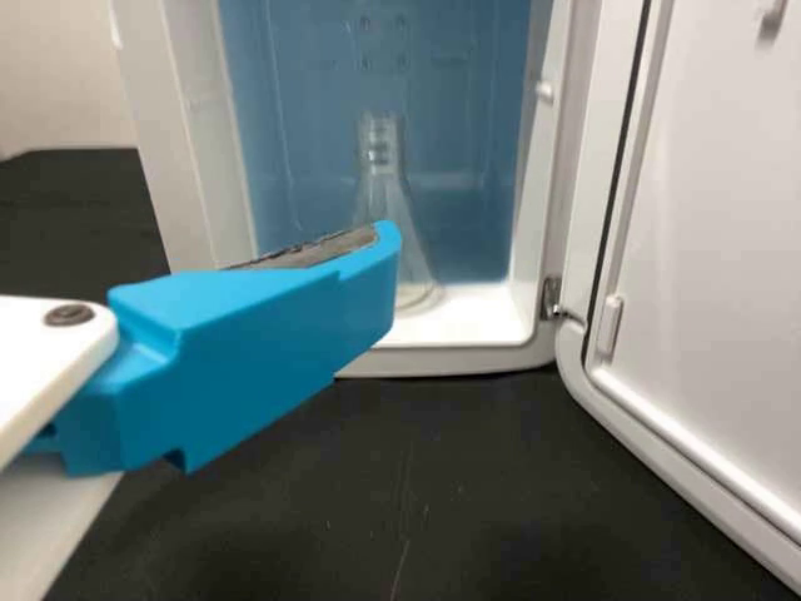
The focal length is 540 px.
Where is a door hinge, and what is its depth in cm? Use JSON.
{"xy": [552, 312], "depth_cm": 34.7}
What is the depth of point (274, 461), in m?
0.326
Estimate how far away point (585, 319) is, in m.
0.327
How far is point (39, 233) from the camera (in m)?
0.660
